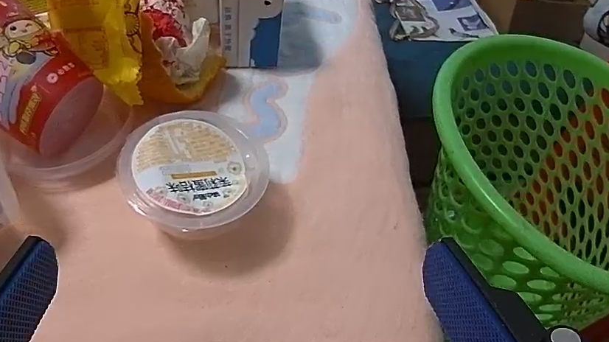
Input: If the camera turned toward the lidded cup near 196,169 and badly overshot, from which edge of the view would the lidded cup near 196,169 leave, left or right?
Output: right
Input: Pushing the lidded cup near 196,169 from its left side in the image, would it travel toward the edge or the middle of the photo?
Output: the middle
